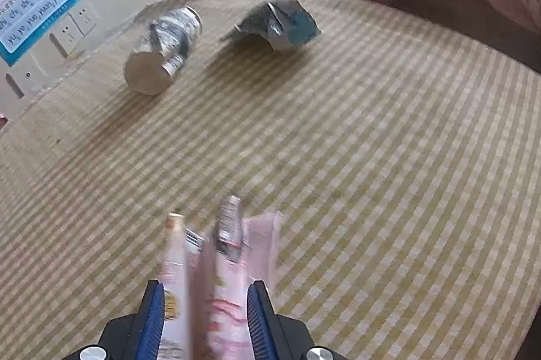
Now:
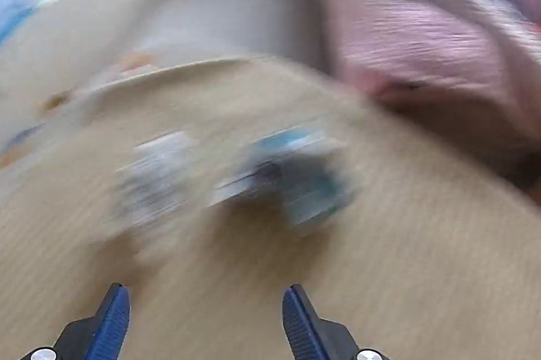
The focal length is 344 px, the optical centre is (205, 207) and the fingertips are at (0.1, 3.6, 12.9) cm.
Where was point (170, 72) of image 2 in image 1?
out of view
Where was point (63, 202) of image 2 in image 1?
[106, 69]
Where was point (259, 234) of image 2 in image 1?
[252, 61]
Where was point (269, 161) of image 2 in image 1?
[258, 15]
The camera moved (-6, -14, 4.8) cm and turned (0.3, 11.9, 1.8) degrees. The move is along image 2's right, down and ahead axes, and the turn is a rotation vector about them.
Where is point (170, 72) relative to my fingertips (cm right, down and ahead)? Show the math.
In image 1: out of view, so can't triangulate
Depth by eye ≈ 31.4 cm
Right of the camera ≈ -3.3 cm
Down from the camera ≈ -13.2 cm
Offset = (right, down, depth) - fingertips = (-3.3, -13.2, 31.4) - (0.1, 3.6, 12.9) = (-3.4, -16.8, 18.5) cm
Is that point where the fingertips would close? no
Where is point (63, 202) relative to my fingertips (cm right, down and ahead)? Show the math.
In image 1: (106, 69)
Lens distortion: too large to triangulate
Depth by eye ≈ 26.3 cm
Right of the camera ≈ -11.6 cm
Down from the camera ≈ -0.4 cm
Offset = (right, down, depth) - fingertips = (-11.6, -0.4, 26.3) - (0.1, 3.6, 12.9) = (-11.7, -4.0, 13.4) cm
Is that point where the fingertips would close? no
